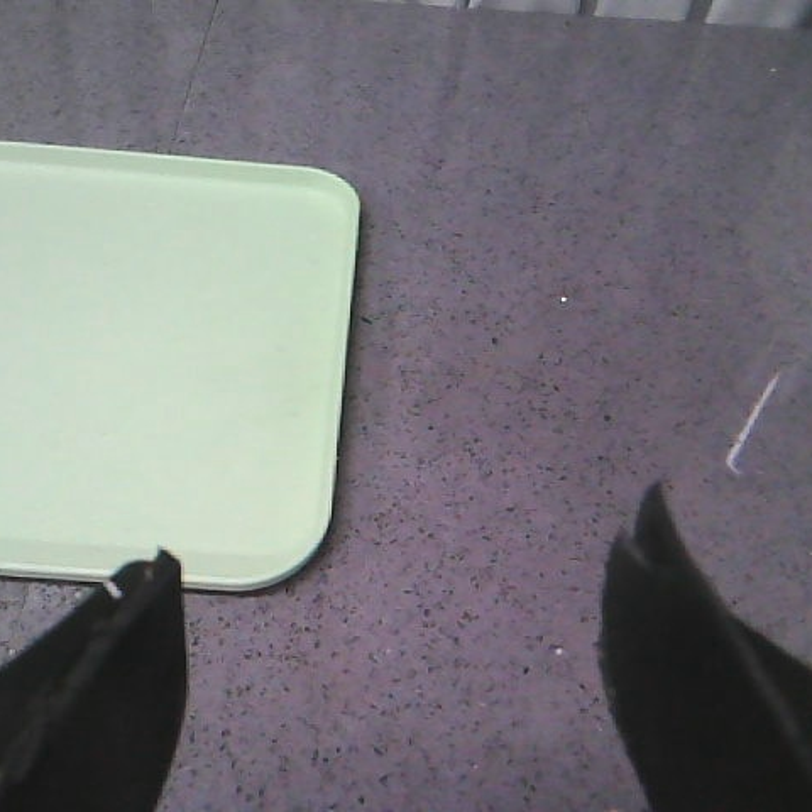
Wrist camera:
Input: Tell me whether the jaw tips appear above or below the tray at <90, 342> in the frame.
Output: below
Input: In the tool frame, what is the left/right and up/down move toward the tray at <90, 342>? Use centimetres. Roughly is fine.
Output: 14 cm to the left, 5 cm down
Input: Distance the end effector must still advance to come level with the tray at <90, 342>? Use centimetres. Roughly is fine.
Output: 27 cm
